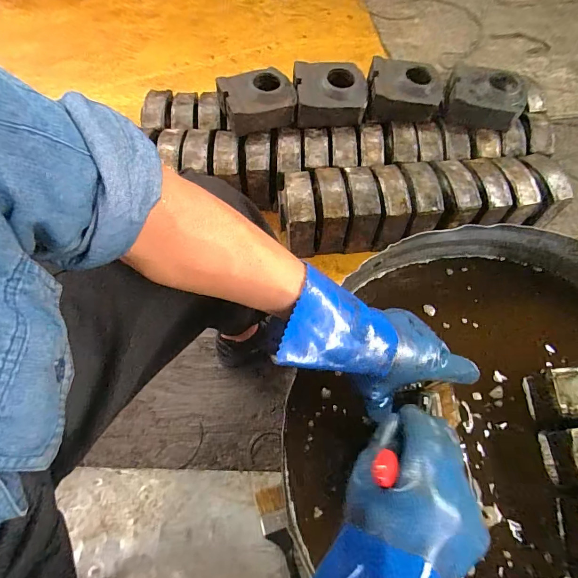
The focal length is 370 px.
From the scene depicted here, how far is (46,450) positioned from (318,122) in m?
0.97

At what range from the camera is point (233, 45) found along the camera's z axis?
1.54m

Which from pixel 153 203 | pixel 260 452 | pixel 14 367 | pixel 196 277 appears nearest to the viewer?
pixel 14 367

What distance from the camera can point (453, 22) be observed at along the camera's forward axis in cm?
155.2

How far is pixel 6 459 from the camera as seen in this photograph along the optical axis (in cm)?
22.0

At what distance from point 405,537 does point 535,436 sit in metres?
0.35

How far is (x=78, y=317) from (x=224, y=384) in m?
0.51

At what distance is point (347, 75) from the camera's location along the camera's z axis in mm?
993

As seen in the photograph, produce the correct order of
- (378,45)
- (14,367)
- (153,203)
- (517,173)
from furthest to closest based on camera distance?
(378,45) > (517,173) > (153,203) > (14,367)

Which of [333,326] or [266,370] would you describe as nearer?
[333,326]

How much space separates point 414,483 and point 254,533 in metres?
0.56

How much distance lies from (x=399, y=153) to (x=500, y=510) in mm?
802

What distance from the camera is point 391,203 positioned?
887mm

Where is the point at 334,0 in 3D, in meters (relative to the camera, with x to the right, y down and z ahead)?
(0.208, -1.320, 1.687)

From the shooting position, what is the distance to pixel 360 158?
0.98m

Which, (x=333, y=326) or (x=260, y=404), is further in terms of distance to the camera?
(x=260, y=404)

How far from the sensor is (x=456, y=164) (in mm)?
941

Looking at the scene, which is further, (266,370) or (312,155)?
(312,155)

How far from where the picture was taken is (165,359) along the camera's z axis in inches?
18.37

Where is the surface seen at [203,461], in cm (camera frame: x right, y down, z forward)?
(-17.7, 35.8, 76.2)

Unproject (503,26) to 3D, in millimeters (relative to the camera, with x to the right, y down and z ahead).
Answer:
(941, -1151, 1617)

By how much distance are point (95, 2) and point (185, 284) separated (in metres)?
2.06

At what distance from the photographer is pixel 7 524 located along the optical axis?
0.31 meters
